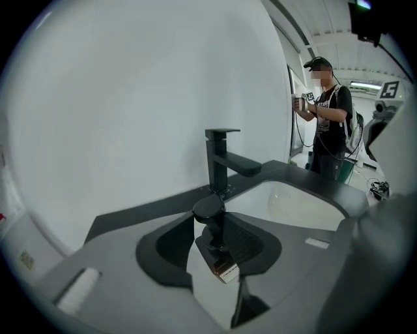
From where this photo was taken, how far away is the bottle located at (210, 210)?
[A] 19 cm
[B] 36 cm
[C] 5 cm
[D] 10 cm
D
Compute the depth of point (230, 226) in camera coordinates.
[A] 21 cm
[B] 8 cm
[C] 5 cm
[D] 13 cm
B
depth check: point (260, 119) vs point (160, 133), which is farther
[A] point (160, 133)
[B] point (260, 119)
B
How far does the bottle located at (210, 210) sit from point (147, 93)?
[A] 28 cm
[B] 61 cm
A
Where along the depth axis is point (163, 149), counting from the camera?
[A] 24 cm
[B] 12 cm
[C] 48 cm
A
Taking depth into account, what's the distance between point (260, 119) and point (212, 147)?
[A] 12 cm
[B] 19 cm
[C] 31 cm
C
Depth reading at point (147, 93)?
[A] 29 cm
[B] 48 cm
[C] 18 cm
C
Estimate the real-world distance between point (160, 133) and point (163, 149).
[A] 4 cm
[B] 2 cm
A
